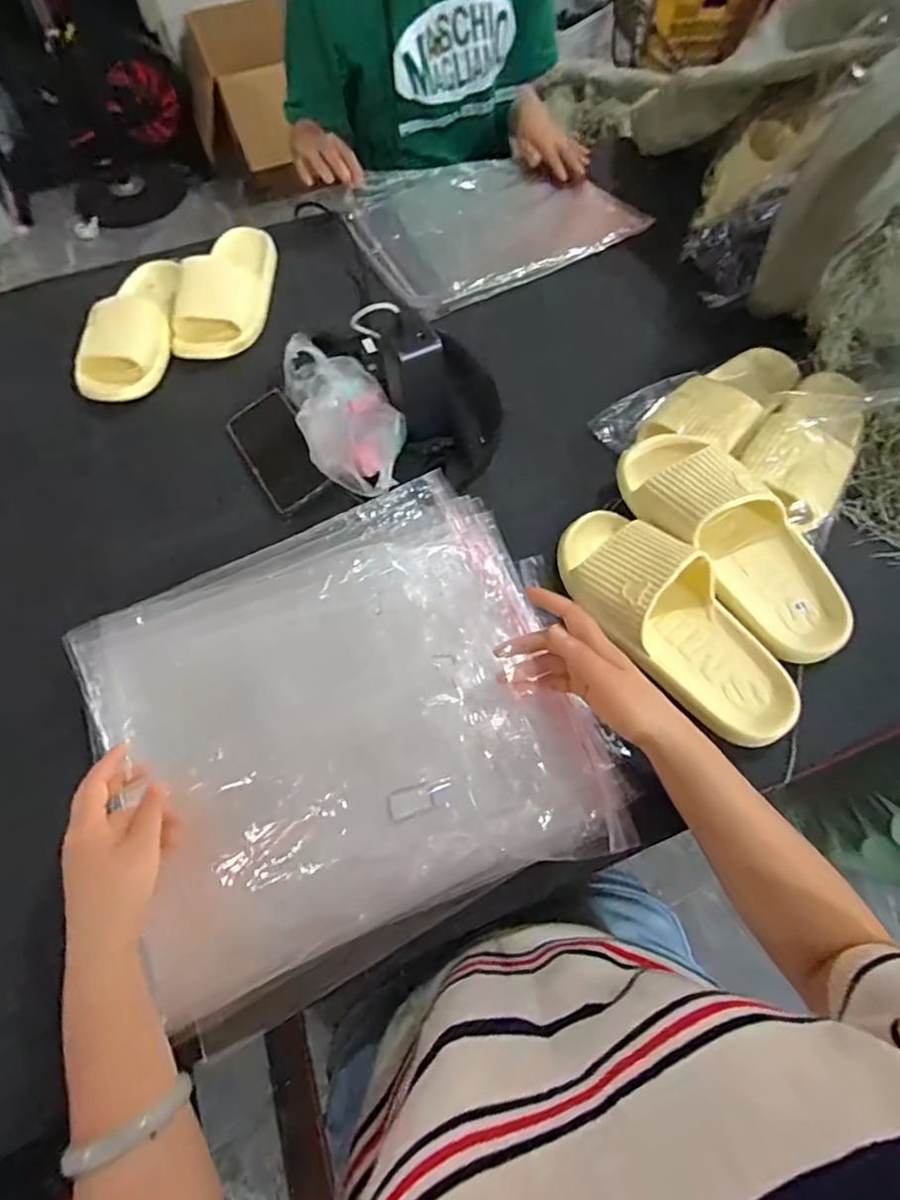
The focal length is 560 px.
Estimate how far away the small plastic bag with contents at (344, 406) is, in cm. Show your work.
Edges: (286, 343), (392, 487)
True size parallel to the image plane ≈ 18.4 cm
Size in pixels = √((392 - 286)² + (487 - 343)²) = 179 px
Distance from the camera = focal length · true size / size in pixels = 560 · 18.4 / 179 = 57.6 cm
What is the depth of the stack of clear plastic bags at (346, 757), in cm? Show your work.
Edges: (143, 941), (607, 742)
True size parallel to the image plane ≈ 42.7 cm
Size in pixels = √((607 - 143)² + (941 - 742)²) = 505 px
Distance from the camera = focal length · true size / size in pixels = 560 · 42.7 / 505 = 47.4 cm
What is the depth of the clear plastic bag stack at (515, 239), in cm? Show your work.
Edges: (345, 196), (650, 223)
True size parallel to the image plane ≈ 43.9 cm
Size in pixels = √((650 - 345)² + (223 - 196)²) = 306 px
Distance from the camera = focal length · true size / size in pixels = 560 · 43.9 / 306 = 80.3 cm
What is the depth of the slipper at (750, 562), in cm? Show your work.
Edges: (642, 441), (844, 647)
True size parallel to the image plane ≈ 26.4 cm
Size in pixels = √((844 - 642)² + (647 - 441)²) = 289 px
Distance from the camera = focal length · true size / size in pixels = 560 · 26.4 / 289 = 51.2 cm
